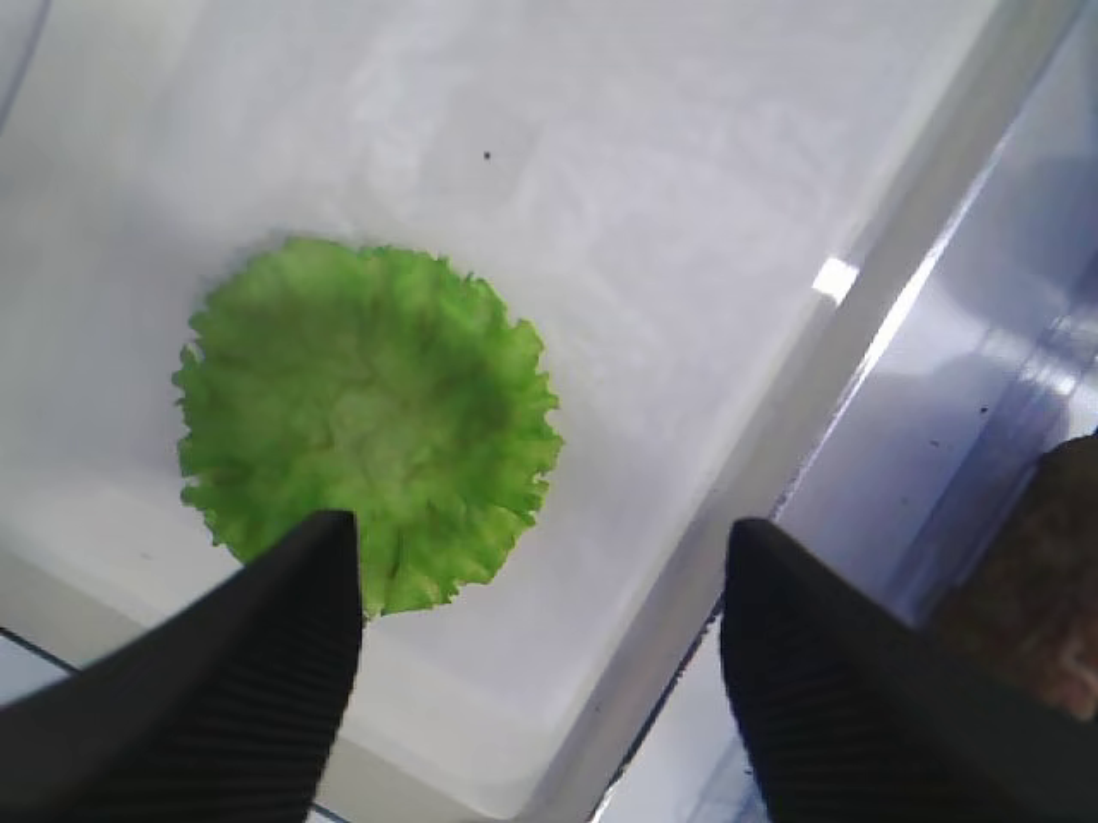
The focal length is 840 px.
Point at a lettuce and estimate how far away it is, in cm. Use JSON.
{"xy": [364, 381], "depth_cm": 25.2}
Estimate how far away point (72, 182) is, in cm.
26.9
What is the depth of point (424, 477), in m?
0.26
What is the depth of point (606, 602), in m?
0.27
